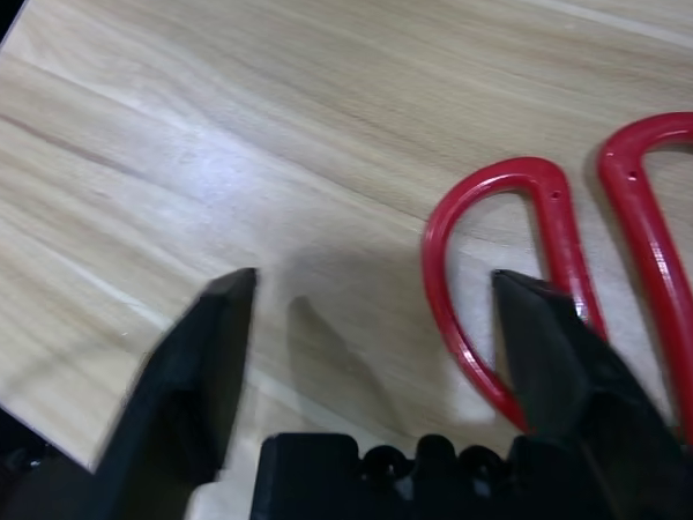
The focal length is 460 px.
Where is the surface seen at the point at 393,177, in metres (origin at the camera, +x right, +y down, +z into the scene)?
(0.014, -0.025, 0.139)

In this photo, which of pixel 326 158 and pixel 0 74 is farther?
pixel 0 74

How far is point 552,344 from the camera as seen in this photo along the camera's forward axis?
3.60 inches

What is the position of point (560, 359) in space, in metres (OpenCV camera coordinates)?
(0.041, 0.019, 0.088)

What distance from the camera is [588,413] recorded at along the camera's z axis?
8.0 centimetres

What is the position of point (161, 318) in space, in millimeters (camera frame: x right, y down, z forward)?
(-60, 19, 148)

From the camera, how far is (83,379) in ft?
0.491

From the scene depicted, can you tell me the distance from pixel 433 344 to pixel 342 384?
0.029 meters

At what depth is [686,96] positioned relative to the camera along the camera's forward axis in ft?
0.407

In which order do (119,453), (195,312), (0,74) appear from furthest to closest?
(0,74) → (195,312) → (119,453)

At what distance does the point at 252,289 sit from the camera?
0.127 m

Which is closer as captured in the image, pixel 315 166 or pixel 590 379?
pixel 590 379

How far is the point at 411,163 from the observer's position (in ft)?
0.455

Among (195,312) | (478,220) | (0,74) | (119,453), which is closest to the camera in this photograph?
(119,453)

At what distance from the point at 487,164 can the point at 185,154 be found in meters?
0.098

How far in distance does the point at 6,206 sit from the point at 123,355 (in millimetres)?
76

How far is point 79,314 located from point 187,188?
57 mm

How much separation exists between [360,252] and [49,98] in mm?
135

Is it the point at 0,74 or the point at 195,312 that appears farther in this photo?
the point at 0,74

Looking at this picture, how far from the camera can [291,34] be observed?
0.154m

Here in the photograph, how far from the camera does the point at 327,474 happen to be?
6.5 cm

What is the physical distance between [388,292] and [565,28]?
0.093m

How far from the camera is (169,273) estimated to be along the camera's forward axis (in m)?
0.150
